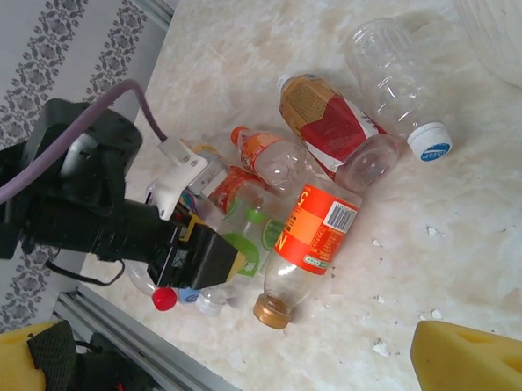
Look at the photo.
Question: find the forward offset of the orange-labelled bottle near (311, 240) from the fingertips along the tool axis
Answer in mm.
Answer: Approx. 212mm.

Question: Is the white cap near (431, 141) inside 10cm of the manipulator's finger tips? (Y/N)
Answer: N.

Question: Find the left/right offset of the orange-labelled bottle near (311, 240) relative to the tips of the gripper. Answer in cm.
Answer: For the orange-labelled bottle near (311, 240): 6.7cm right.

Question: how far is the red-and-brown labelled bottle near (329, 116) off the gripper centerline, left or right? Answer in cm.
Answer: 8.8cm right, roughly.

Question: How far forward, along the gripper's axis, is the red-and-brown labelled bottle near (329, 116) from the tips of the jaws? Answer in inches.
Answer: Close to 11.0in.

